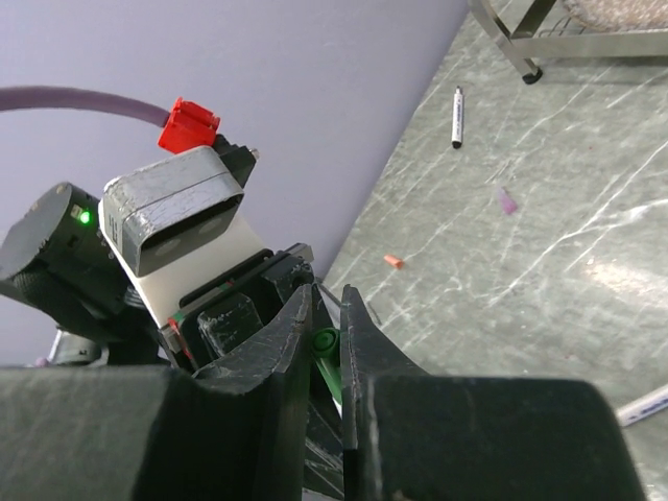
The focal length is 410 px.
Q: Compute the depth of the spot at (312,400) in camera coordinates. Answer in mm. Just the number.
A: 172
Q: Give me the depth of the spot at (409,371). Answer in mm. Just the number.
A: 75
Q: is the spot at (558,46) more distant from the lens than the spot at (476,111)
A: no
Q: Is the spot at (478,262) nearer to the point the photo was taken from than the spot at (319,193)?
A: yes
Q: How far off is the spot at (319,193) from the spot at (476,111), in mm? Just the number.
A: 275
